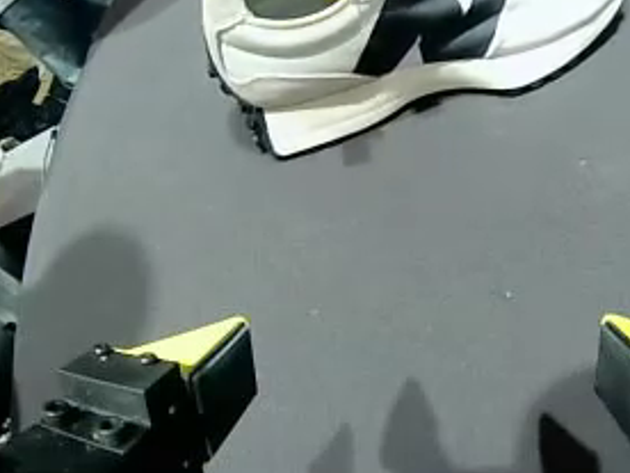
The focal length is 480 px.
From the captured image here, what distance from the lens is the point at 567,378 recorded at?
0.624 feet

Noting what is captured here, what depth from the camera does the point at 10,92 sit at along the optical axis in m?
1.533

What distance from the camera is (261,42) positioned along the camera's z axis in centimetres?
24.8

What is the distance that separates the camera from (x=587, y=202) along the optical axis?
0.224m

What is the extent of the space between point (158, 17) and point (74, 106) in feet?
0.454

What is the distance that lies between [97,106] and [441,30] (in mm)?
349

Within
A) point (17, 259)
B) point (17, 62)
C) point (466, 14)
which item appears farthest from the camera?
point (17, 62)

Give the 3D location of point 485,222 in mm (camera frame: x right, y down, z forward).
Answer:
(88, -6, 241)

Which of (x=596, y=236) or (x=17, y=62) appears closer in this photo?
(x=596, y=236)

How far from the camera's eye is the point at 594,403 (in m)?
0.180

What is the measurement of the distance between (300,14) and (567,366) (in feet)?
0.758

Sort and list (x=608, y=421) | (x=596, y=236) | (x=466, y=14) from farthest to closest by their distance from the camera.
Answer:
1. (x=466, y=14)
2. (x=596, y=236)
3. (x=608, y=421)

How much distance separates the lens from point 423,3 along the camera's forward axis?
233 mm

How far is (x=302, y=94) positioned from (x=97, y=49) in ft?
1.216

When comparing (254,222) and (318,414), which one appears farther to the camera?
(254,222)

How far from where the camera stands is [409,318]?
23.3cm

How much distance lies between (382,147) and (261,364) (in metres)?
0.146

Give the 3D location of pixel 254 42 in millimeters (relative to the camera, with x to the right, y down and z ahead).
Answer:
(-36, -103, 248)

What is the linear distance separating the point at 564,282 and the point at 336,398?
12.4 centimetres

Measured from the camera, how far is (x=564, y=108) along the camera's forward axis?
255 millimetres

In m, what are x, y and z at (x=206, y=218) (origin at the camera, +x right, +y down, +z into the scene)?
(-0.071, -0.010, 0.312)

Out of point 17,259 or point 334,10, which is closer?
point 334,10

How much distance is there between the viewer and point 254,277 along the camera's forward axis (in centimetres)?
27.7
